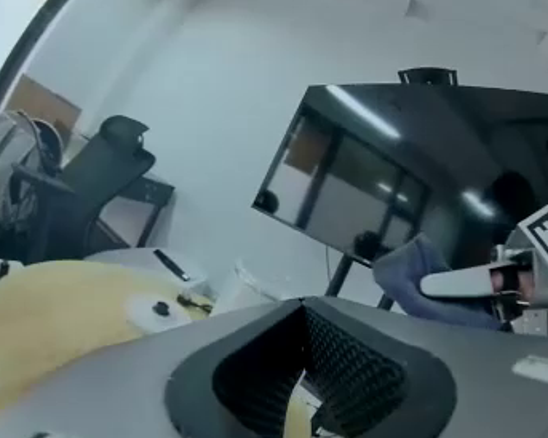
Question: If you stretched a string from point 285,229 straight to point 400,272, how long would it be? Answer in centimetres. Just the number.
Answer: 103.5

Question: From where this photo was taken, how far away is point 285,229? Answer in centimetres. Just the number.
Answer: 128.9

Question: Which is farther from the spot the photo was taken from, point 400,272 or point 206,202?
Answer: point 206,202

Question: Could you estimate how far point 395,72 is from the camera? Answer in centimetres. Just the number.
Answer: 114.7

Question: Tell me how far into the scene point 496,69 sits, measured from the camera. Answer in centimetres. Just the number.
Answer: 95.1

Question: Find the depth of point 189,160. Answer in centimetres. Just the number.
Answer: 151.1

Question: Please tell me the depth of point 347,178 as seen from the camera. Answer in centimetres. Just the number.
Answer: 87.0

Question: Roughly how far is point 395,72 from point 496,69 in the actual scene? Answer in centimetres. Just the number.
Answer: 69.8

